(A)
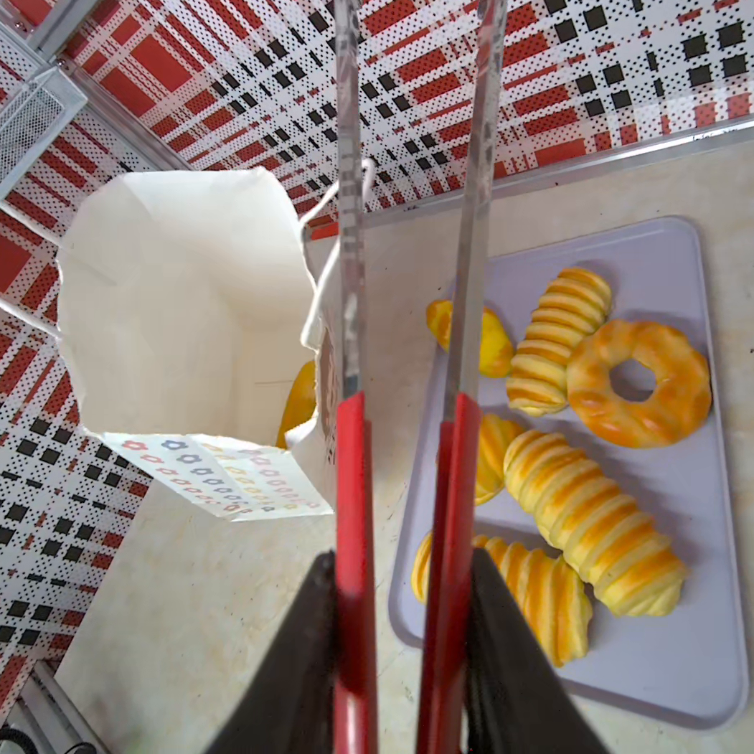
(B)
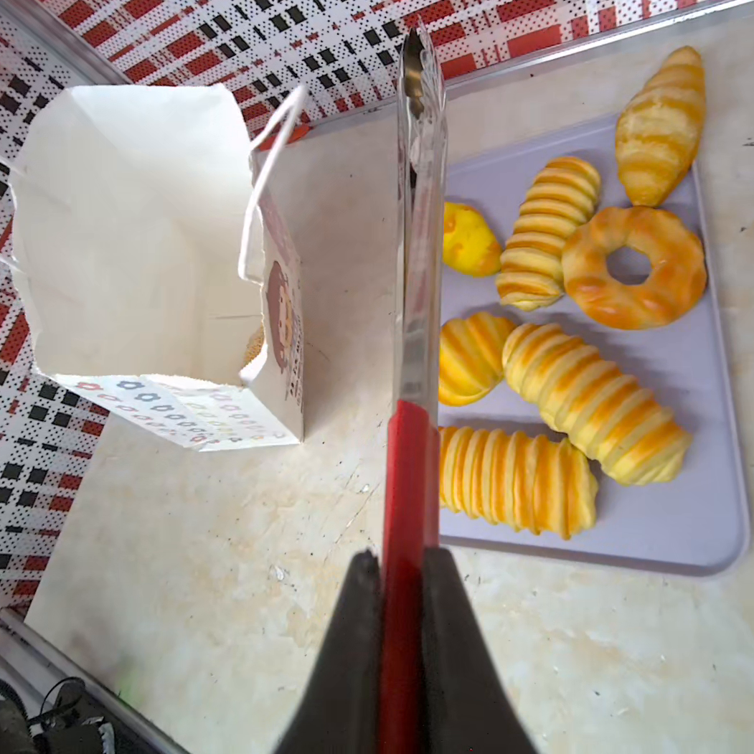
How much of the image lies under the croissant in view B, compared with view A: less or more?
More
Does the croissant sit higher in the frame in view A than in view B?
No
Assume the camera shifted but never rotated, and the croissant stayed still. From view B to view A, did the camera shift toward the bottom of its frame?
No
